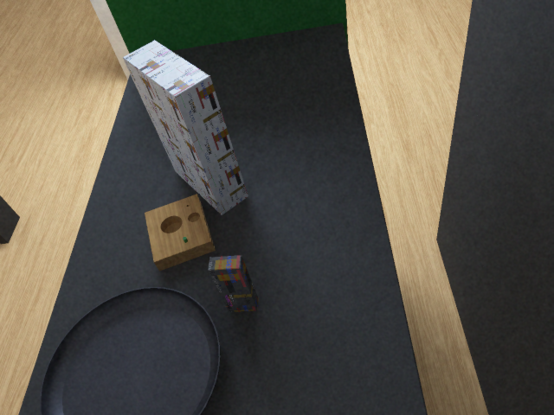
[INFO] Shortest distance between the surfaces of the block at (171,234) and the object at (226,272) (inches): 3.6 in
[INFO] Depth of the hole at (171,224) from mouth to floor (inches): 0.7 in
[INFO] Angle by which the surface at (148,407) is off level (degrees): 0°
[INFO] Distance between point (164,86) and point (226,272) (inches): 9.9 in
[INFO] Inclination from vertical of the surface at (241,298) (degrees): 0°
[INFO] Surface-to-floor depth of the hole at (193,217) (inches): 0.3 in
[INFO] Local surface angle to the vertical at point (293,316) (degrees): 90°
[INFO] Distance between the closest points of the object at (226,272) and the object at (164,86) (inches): 6.2 in
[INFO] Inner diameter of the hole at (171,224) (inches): 1.4 in
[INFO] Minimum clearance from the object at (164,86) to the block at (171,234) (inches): 0.4 in
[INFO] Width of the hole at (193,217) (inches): 0.8 in
